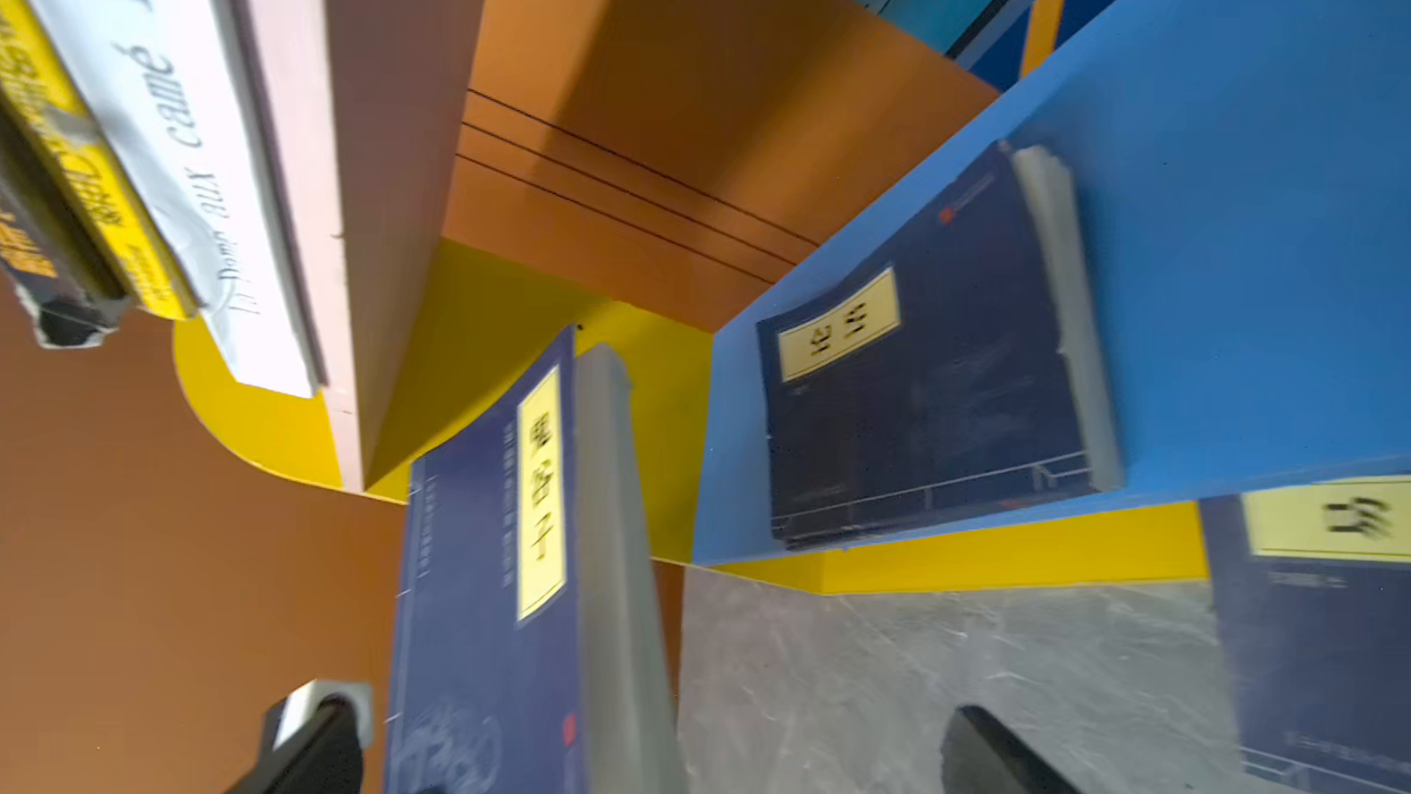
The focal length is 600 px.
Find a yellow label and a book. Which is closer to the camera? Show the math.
Yellow label: at (819, 341), depth ≈ 35.1 cm
Book: at (932, 375), depth ≈ 26.5 cm
Compare the depths: 26.5 < 35.1
Answer: book
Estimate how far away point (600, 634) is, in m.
0.195
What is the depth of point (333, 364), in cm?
19.7
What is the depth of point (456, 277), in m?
0.486
